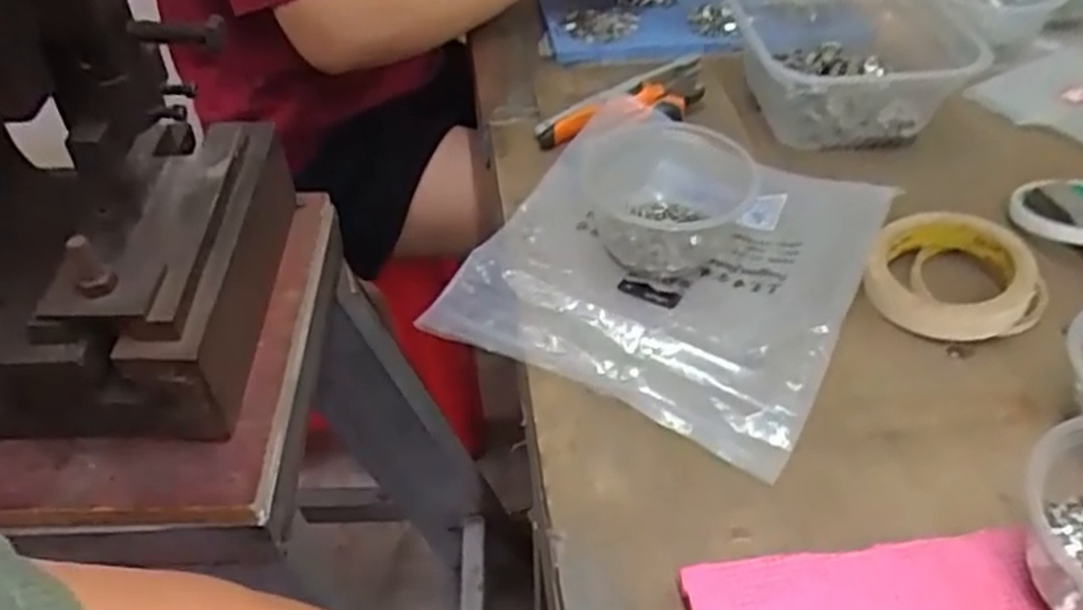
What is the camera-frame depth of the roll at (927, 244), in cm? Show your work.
Edges: (863, 282), (1045, 283)
Physical size across the view ≈ 11.9 cm
Apparent size = √((1045 - 863)² + (283 - 282)²) = 182 px
Focal length ≈ 850 px
Depth = focal length × physical size / apparent size = 850 × 11.9 / 182 = 55.6 cm
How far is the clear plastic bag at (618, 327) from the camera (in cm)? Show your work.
Edges: (472, 250), (813, 402)
Physical size across the view ≈ 24.9 cm
Apparent size = √((813 - 472)² + (402 - 250)²) = 373 px
Depth = focal length × physical size / apparent size = 850 × 24.9 / 373 = 56.7 cm
